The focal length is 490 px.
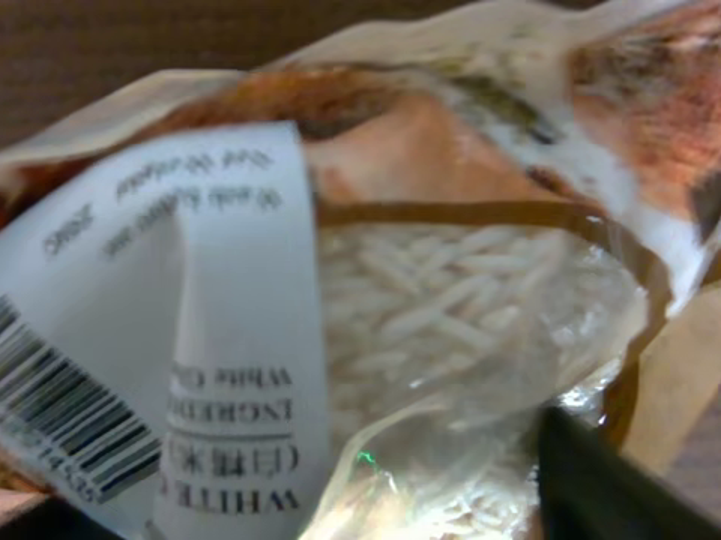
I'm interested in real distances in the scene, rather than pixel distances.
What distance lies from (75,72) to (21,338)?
0.042 m

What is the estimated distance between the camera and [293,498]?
6.1cm

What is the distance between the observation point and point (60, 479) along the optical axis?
0.219 feet

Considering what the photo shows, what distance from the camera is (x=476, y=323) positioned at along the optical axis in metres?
0.068

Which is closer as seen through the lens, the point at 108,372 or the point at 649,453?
the point at 108,372

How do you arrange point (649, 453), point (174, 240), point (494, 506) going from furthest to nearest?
point (649, 453) > point (494, 506) > point (174, 240)

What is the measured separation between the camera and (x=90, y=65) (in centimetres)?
7.3

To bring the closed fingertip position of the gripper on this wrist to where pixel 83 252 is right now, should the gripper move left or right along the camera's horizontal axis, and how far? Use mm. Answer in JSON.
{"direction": "left", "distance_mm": 27}

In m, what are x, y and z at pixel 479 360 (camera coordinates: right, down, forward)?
(0.017, 0.013, 0.069)

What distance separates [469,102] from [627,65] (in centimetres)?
2.6

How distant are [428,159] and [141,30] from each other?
0.047 metres

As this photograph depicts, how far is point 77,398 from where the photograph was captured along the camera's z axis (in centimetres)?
6.0

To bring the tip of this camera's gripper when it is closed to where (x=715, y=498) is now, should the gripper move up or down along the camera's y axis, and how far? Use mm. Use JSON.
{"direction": "down", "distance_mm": 18}

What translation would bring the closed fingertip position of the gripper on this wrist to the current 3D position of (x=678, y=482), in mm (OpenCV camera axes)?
(77, 14, 16)

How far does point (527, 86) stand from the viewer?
0.070 m

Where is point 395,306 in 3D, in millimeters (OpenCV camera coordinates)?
(4, 5, 64)

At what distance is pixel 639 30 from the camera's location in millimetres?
72

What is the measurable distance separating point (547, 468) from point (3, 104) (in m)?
0.107

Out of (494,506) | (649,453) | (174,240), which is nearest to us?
(174,240)

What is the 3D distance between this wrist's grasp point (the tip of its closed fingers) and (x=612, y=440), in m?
0.056

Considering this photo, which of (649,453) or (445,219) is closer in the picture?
(445,219)

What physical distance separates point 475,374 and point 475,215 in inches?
0.88

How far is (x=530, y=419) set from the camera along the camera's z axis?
78 mm

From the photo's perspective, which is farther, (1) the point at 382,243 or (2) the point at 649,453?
(2) the point at 649,453

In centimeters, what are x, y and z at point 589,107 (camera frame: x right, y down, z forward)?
(3.4, -2.4, 7.3)

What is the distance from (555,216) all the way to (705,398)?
2.38 inches

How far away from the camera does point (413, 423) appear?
0.225 ft
